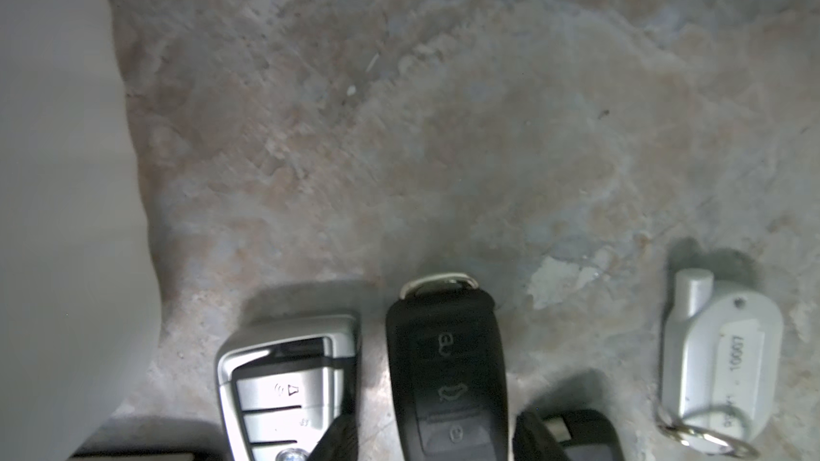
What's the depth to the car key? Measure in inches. 3.5
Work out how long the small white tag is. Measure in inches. 2.1
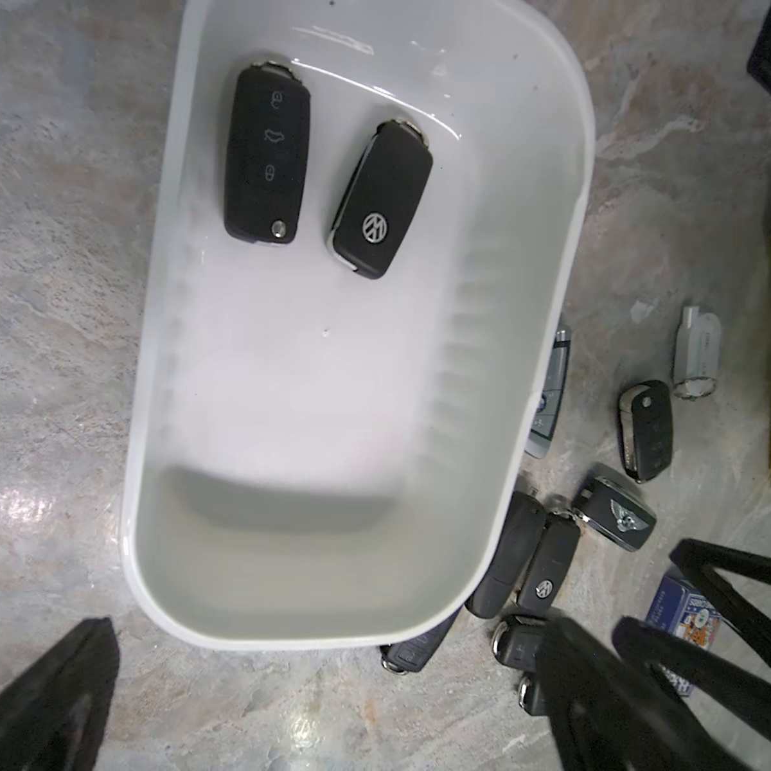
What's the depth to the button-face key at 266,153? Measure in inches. 7.2
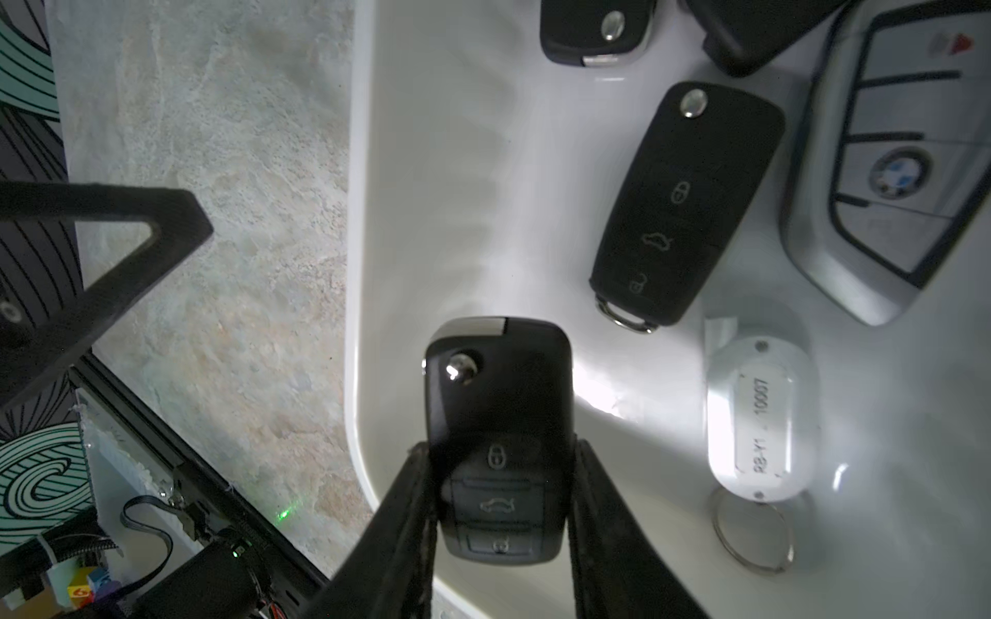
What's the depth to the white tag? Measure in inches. 4.3
